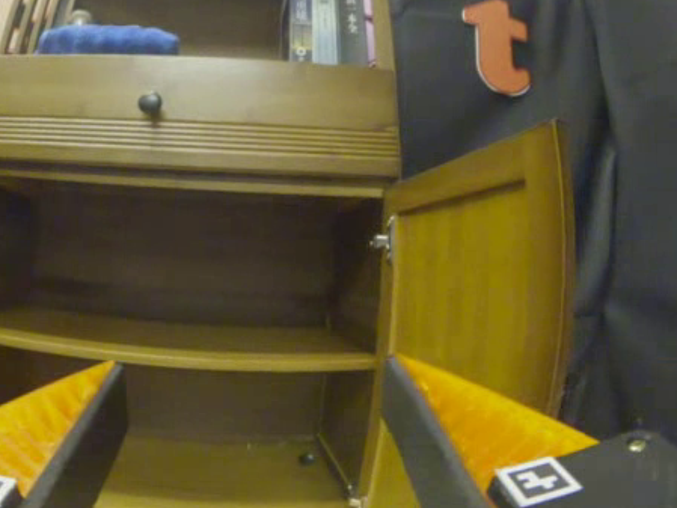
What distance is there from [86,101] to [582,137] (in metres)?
1.174

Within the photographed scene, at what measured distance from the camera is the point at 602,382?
114.8 cm

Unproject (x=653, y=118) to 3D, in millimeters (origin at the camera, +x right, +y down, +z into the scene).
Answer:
(836, -335, 1018)

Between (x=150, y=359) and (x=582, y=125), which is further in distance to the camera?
(x=582, y=125)

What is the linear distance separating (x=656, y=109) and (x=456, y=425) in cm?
126.8

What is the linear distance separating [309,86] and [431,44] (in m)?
0.668

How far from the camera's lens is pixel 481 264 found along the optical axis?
0.366m

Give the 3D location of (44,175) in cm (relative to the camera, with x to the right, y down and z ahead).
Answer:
(-30.9, -8.5, 43.6)

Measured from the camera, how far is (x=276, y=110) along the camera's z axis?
49.6 centimetres

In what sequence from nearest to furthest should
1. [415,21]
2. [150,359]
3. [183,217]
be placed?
[150,359] → [183,217] → [415,21]

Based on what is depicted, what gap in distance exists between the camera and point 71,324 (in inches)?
22.70

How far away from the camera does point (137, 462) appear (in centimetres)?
73.3

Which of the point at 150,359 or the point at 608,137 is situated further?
the point at 608,137

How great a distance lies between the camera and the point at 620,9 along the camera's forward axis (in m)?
1.060

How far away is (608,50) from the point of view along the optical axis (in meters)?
1.133

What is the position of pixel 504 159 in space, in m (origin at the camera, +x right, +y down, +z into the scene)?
(0.121, -0.072, 0.327)

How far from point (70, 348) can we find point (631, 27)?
4.881ft

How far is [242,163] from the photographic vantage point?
48.7 centimetres

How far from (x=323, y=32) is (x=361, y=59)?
8.1 cm

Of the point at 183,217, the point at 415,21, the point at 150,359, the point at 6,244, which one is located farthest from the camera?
the point at 415,21

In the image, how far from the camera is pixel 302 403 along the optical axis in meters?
0.922

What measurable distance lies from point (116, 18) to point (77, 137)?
0.587 m
